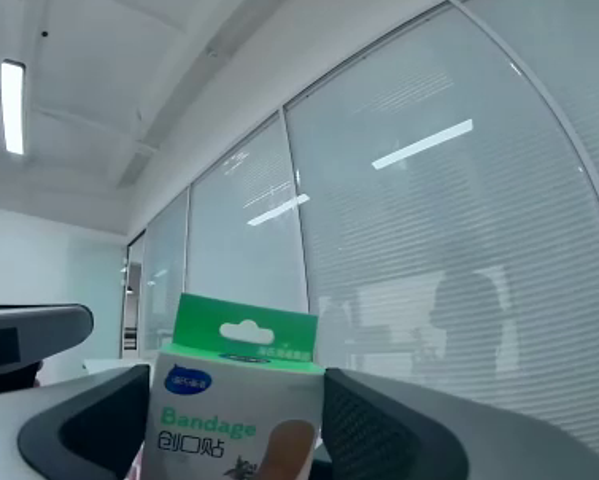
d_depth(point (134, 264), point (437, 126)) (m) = 1.85
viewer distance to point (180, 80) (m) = 1.79
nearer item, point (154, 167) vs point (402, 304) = point (402, 304)
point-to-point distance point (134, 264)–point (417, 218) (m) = 3.17
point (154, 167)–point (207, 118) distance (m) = 1.17
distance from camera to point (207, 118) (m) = 1.88
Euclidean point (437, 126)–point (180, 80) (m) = 2.10
